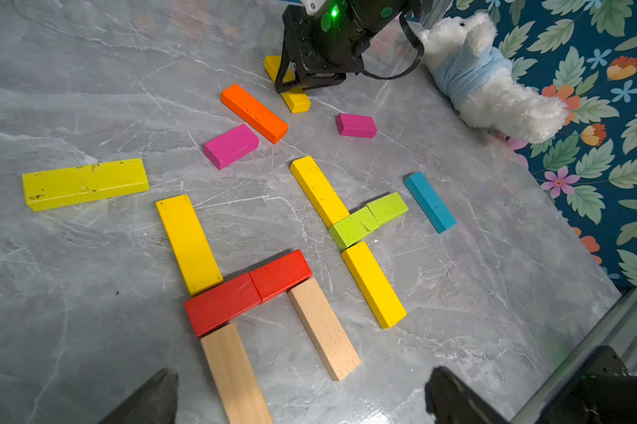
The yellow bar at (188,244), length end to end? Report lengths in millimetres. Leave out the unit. 91
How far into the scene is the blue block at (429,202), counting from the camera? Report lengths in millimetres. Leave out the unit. 376
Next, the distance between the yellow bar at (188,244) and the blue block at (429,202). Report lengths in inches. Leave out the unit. 12.6
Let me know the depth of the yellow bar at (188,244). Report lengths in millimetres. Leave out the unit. 239
